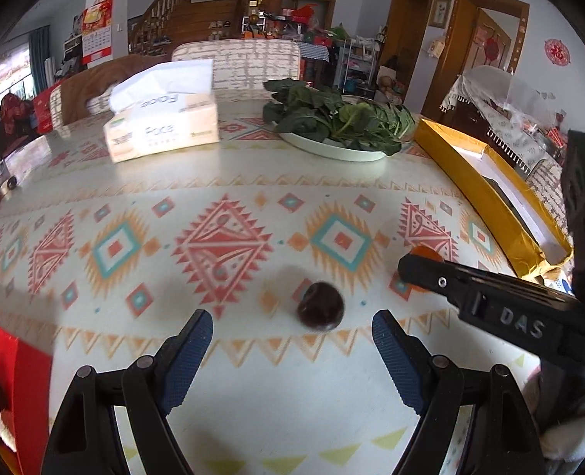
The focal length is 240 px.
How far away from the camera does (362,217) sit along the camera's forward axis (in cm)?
20.5

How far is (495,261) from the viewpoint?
0.194m

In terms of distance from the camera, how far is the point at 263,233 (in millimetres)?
179

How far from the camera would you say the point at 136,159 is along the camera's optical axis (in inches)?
9.23

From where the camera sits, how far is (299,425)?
0.096 meters

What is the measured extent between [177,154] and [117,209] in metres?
0.101

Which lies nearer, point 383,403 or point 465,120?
point 383,403

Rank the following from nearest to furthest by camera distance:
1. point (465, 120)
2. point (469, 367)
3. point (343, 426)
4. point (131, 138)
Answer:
point (343, 426), point (469, 367), point (131, 138), point (465, 120)

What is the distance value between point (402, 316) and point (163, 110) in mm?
302

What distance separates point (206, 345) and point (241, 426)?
0.049 metres

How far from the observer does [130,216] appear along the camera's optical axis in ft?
0.576

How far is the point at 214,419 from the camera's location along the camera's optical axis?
9.2 cm

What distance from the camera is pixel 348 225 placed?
196mm

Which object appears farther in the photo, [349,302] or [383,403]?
[349,302]

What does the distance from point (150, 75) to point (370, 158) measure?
11.29 inches

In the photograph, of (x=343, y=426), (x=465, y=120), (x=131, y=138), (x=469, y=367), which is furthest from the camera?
(x=465, y=120)

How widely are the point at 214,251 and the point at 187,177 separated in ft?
0.331

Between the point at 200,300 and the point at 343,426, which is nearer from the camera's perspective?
the point at 343,426

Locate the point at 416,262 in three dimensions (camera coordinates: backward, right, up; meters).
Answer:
(-0.132, 0.076, -0.015)

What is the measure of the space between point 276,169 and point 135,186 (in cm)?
15.0

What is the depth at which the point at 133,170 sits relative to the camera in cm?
22.1

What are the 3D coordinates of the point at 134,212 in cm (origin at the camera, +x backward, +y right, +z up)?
(-17.9, -14.3, 2.5)

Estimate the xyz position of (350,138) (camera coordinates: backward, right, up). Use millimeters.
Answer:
(-250, 66, 114)
